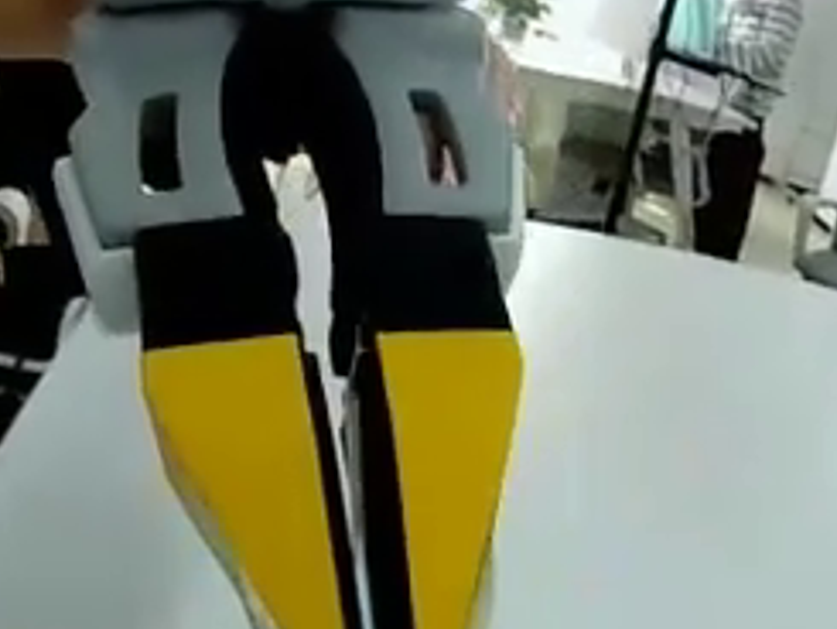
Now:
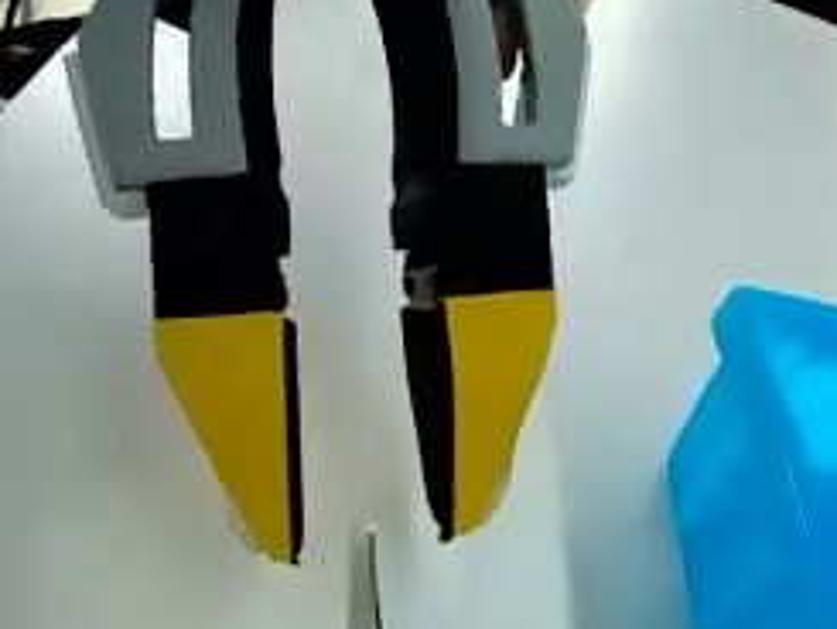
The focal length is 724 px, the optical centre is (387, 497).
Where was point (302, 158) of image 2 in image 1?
hidden
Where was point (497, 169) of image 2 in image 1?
moved
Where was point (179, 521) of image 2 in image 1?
out of view
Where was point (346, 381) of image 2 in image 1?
out of view
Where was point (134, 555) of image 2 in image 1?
out of view
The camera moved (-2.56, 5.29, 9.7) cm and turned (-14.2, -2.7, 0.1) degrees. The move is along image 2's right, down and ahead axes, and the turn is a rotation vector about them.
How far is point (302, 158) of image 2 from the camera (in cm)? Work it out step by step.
Match in image 1: hidden, so can't triangulate
Depth by eye ≈ 23.9 cm
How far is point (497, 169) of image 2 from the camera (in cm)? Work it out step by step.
Match in image 1: it moved, so can't triangulate
Depth by eye ≈ 11.0 cm
